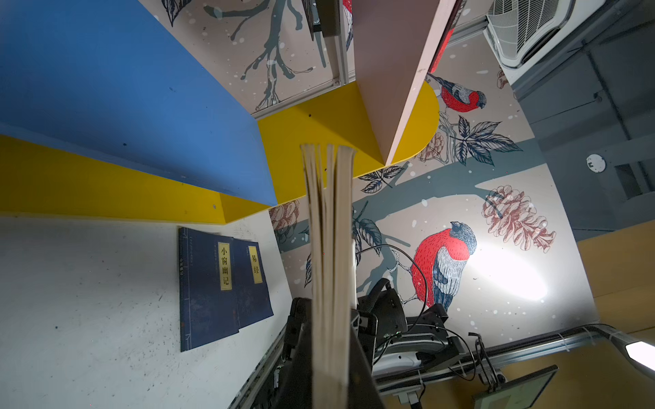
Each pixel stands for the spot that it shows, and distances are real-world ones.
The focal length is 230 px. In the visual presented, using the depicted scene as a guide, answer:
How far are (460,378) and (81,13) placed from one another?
1120 millimetres

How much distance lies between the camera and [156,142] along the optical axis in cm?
22.8

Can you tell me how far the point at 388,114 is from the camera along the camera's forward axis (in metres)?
0.343

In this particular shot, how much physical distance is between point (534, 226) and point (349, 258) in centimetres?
95.1

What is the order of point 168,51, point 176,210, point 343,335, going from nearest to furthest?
point 343,335 → point 168,51 → point 176,210

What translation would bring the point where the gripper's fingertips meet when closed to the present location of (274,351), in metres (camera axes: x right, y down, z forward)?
(-0.132, 0.313, 0.493)

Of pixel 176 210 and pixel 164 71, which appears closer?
pixel 164 71

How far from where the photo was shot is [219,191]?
1.047 feet

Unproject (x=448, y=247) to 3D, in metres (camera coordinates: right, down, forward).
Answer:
(0.417, 0.154, 0.784)

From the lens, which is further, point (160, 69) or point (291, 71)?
point (291, 71)

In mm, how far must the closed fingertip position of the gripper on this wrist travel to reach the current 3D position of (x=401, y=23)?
231

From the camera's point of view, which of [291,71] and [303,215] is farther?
[303,215]

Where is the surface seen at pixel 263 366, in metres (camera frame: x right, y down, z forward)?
(-0.145, 0.362, 0.533)

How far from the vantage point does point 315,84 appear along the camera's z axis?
86.9 cm

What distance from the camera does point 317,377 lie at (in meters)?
0.061

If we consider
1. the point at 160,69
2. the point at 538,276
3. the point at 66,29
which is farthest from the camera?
the point at 538,276

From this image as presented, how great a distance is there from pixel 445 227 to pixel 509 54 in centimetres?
229.1

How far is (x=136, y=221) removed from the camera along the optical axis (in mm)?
333

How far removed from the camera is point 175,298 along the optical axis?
360 mm

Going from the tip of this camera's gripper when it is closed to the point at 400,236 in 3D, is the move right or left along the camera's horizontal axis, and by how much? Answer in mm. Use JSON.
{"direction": "right", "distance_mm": 262}

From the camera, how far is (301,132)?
53.2 centimetres

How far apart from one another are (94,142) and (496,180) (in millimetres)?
948

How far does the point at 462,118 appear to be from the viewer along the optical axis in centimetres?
80.2

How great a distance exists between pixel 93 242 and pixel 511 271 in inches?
40.18

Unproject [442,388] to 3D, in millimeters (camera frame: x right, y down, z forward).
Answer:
(391, 597, 775)

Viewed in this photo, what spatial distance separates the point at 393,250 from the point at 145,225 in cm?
70.4

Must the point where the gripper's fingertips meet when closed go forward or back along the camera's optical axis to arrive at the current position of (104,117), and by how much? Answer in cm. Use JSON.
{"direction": "forward", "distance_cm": 8.9}
